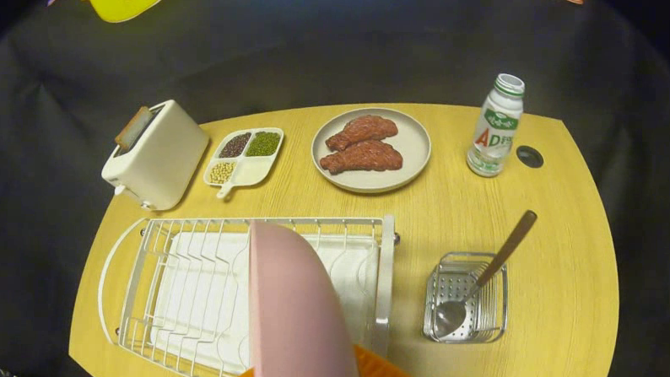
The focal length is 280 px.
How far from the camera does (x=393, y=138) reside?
485 mm

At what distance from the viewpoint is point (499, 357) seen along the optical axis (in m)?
0.232

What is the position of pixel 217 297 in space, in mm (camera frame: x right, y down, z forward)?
(-180, 182, 360)

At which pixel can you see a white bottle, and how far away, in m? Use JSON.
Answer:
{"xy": [495, 126], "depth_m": 0.313}

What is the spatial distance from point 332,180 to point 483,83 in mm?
407

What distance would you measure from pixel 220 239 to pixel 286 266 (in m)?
0.373

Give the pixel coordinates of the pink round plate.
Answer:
(301, 364)

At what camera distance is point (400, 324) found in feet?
0.958

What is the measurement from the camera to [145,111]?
456 millimetres

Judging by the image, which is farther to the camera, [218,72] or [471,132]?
[218,72]

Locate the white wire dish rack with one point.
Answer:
(183, 288)

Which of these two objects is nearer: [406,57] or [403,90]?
[406,57]

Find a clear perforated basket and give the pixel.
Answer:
[467,297]

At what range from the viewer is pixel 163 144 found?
45.0 cm

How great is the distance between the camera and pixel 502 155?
35.4 centimetres

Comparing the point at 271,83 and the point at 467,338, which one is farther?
the point at 271,83

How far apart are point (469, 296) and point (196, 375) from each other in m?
0.411

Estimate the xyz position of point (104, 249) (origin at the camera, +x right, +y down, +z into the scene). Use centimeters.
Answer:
(-57.6, 13.6, 49.6)

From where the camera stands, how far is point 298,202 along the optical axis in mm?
440

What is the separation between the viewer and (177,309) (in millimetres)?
356

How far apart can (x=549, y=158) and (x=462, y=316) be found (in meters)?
0.387

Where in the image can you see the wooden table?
(562,281)

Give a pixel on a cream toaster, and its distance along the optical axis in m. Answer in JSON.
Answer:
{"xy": [156, 153], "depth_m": 0.432}
